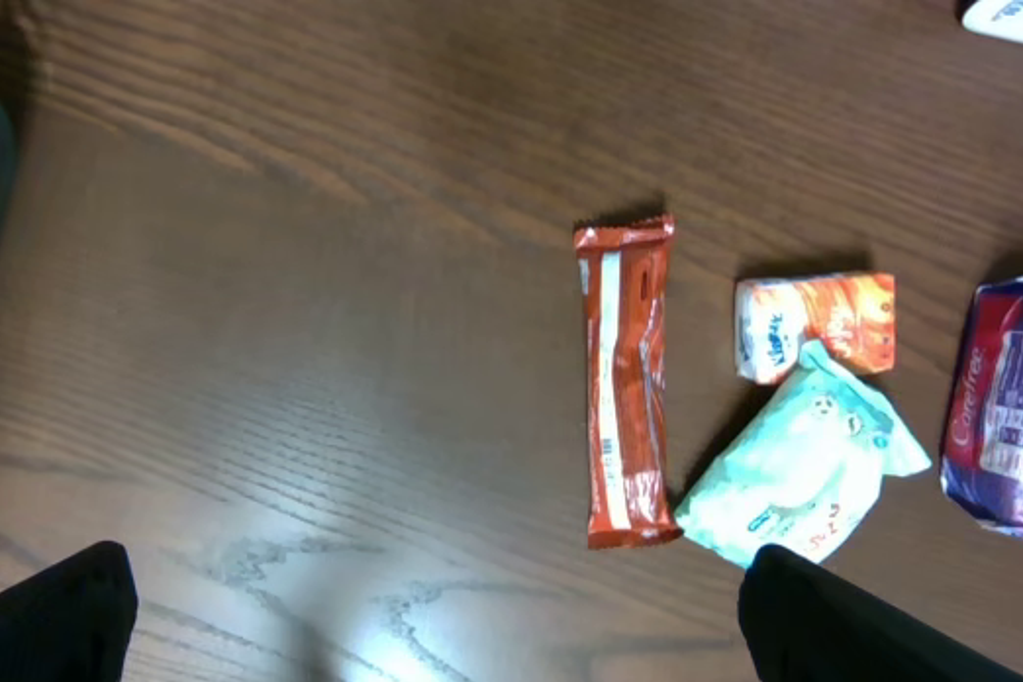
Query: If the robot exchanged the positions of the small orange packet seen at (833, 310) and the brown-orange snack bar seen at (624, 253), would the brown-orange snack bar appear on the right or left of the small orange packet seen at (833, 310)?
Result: Right.
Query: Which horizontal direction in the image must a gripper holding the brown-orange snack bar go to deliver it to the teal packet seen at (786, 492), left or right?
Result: Right.
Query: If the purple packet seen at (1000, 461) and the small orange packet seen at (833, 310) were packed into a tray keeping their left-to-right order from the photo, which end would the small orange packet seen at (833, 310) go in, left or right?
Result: Left.
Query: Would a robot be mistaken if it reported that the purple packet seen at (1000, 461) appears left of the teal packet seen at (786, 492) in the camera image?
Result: Yes.
